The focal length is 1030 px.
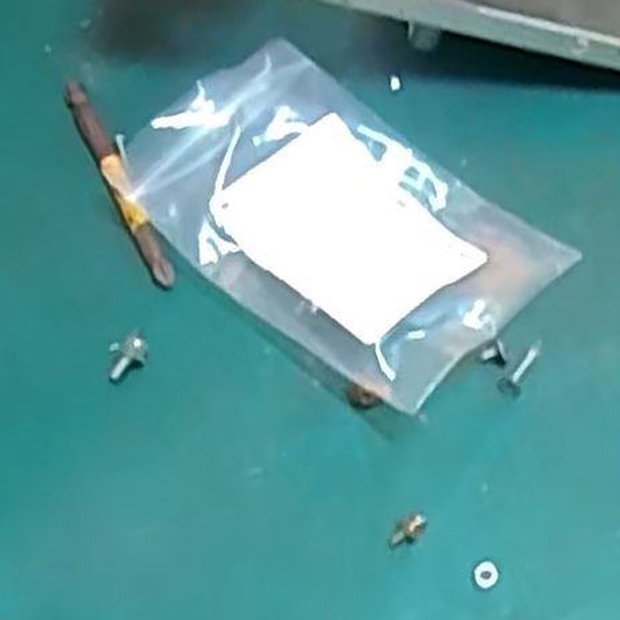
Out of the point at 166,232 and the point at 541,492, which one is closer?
the point at 541,492

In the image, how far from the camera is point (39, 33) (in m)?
0.362

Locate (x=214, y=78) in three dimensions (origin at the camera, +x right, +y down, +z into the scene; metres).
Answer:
(-0.029, -0.070, 0.311)

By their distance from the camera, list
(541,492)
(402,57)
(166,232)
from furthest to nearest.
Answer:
(402,57) > (166,232) > (541,492)

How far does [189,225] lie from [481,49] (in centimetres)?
11.6

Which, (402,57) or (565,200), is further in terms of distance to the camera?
(402,57)

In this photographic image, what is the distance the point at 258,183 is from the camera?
0.305 meters

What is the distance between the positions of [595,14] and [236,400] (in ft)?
0.582

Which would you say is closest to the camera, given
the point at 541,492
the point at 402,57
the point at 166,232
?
the point at 541,492

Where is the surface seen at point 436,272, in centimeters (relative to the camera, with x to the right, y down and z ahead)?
(3.6, -1.1, 29.1)

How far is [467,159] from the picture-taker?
0.323 m

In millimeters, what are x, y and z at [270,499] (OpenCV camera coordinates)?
(-10, 48, 267)

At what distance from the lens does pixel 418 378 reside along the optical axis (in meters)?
0.266

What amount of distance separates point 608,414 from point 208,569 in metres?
0.112

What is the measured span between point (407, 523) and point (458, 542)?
1.4cm

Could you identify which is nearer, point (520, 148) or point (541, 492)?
point (541, 492)

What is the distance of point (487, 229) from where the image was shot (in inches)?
12.02

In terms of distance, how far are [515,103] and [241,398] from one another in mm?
138

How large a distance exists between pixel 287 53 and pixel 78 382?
0.123 metres

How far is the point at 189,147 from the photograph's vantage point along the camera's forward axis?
31.0cm

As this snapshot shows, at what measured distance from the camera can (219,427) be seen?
276 millimetres

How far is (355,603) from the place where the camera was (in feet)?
0.828

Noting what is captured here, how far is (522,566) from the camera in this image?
254 mm
